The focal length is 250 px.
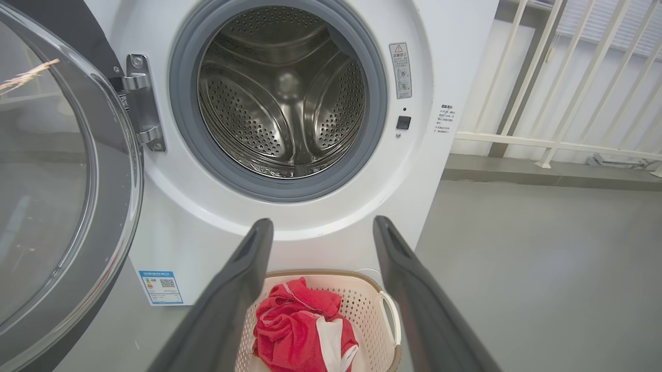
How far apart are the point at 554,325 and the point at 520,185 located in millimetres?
1068

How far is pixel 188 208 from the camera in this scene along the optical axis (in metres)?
0.461

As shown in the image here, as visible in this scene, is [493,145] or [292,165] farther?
[493,145]

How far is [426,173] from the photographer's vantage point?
453mm

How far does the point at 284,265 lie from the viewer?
0.549 metres

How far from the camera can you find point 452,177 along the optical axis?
4.503 ft

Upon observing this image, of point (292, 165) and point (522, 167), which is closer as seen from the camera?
point (292, 165)

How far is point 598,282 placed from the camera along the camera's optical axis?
2.857 ft

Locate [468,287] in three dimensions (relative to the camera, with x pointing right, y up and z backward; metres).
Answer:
(0.417, -0.273, -0.762)

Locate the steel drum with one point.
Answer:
(284, 93)

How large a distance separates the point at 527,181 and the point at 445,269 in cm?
111.8

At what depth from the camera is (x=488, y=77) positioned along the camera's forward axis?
1306 mm

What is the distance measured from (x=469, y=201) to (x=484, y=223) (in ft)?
0.524

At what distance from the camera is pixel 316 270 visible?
55.0cm

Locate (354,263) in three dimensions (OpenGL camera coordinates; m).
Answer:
(0.049, -0.144, -0.559)

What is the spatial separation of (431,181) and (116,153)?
457 mm

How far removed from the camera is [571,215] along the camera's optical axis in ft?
4.222

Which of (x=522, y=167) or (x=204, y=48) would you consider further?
(x=522, y=167)
